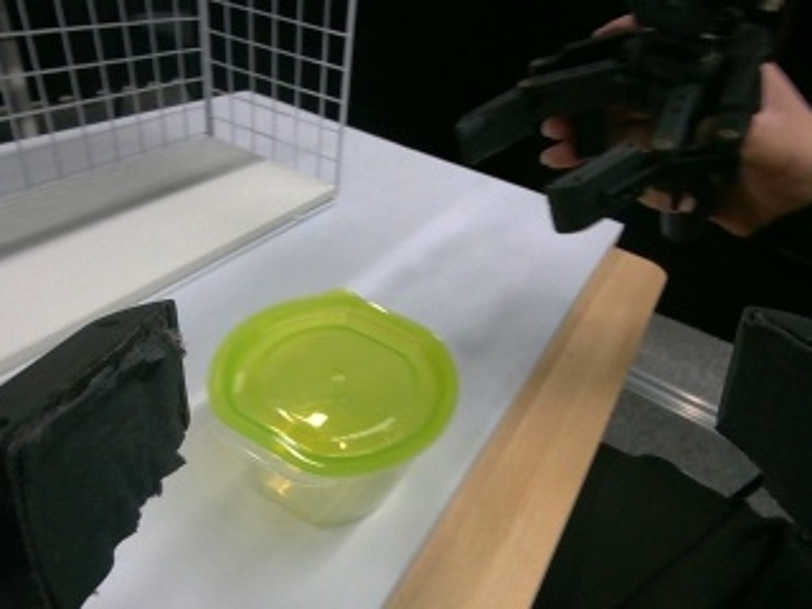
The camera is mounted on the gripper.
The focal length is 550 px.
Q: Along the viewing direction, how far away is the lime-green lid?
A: Estimated at 0.237 m.
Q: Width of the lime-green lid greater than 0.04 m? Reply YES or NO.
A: YES.
